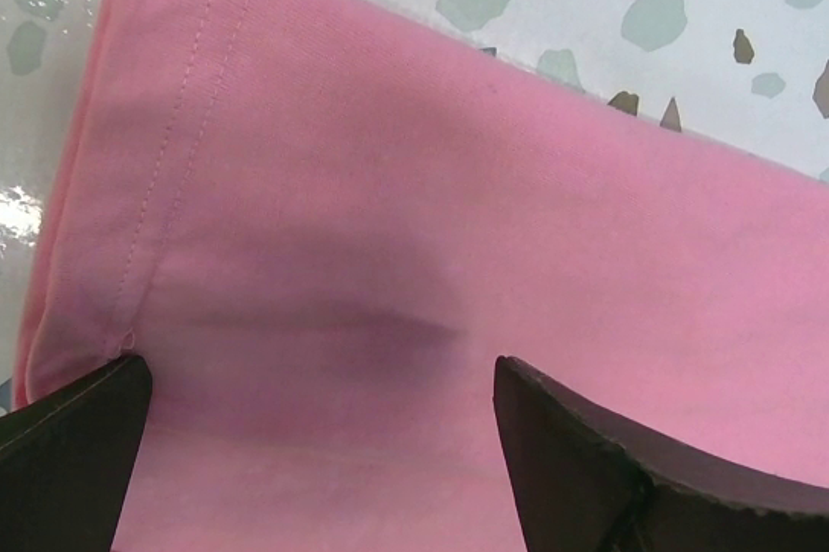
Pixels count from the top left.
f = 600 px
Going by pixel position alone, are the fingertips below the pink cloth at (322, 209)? Yes.
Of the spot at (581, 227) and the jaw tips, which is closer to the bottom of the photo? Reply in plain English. The jaw tips are nearer the bottom of the photo than the spot at (581, 227).
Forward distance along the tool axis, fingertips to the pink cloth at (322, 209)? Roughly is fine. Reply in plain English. 27 mm from the fingertips.
